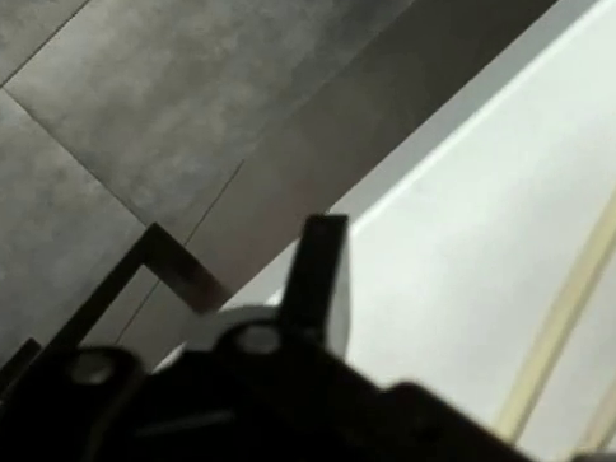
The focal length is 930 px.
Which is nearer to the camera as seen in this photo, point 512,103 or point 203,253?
point 512,103

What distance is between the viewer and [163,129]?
3.707 feet

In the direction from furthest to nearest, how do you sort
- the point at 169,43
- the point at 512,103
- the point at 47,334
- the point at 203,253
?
the point at 47,334 → the point at 169,43 → the point at 203,253 → the point at 512,103

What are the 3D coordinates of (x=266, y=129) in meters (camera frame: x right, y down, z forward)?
(-0.047, -0.122, 1.115)

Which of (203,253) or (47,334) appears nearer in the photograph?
(203,253)

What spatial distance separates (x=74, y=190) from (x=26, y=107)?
11.2 cm

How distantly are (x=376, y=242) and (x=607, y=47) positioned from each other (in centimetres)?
7.1

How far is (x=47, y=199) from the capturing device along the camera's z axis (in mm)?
1172

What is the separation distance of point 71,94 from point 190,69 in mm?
143

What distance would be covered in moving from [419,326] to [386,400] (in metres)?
0.134

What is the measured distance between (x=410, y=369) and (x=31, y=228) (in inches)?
40.08

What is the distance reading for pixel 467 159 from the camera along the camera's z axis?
0.708 feet

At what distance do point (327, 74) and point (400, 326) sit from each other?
0.878 m

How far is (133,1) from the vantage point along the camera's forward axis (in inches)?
42.59

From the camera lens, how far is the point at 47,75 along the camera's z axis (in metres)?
1.122

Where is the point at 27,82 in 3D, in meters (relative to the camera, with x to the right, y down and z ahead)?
(-0.323, -0.176, 1.127)

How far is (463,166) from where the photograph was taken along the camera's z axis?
0.217 m

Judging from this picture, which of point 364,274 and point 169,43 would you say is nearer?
point 364,274

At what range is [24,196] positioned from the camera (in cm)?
117.3

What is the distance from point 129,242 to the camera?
1.182 metres

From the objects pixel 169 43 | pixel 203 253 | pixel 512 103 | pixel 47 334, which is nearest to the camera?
pixel 512 103

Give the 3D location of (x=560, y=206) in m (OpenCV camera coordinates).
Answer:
(0.060, -0.006, 0.217)

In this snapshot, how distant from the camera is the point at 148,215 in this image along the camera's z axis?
1169 mm
